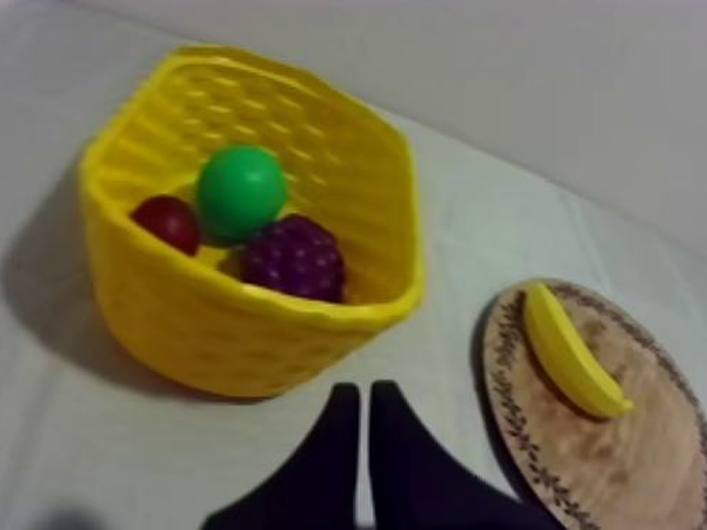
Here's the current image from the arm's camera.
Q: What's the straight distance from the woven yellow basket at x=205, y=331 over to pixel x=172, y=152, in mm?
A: Looks like 193 mm.
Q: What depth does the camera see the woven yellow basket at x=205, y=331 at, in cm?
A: Somewhere near 23.8 cm.
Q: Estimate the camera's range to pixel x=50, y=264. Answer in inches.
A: Around 12.4 in.
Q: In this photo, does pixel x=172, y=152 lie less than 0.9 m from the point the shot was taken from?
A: Yes.
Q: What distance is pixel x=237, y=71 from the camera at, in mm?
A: Pixel x=237, y=71 sits about 381 mm away.
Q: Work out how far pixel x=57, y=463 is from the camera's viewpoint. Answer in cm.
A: Close to 22.9 cm.
